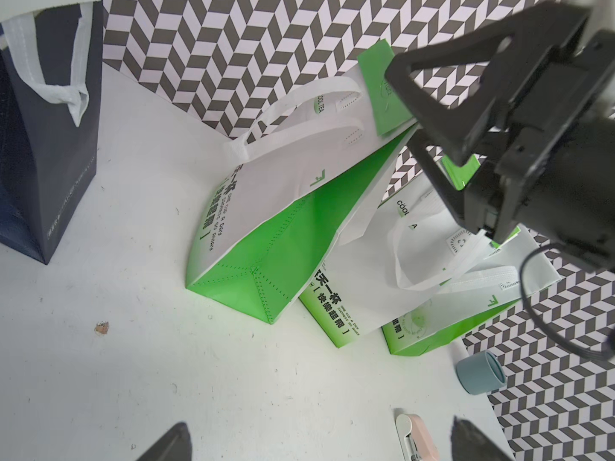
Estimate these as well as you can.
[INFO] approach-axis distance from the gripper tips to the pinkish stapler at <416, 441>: 0.201 meters
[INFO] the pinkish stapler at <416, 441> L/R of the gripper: Right
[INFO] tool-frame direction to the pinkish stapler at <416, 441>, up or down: Down
